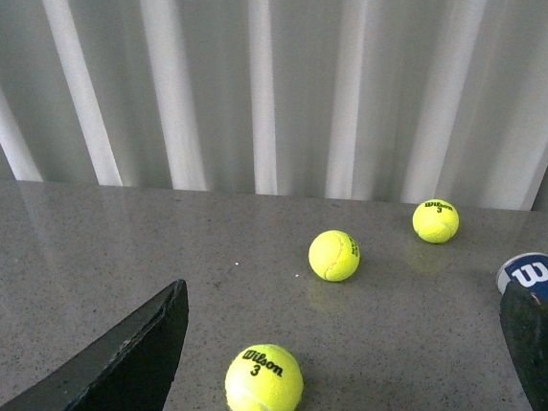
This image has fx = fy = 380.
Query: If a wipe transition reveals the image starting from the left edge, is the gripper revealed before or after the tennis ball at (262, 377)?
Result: after
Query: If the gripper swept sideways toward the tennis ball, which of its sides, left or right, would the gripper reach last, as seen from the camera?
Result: left
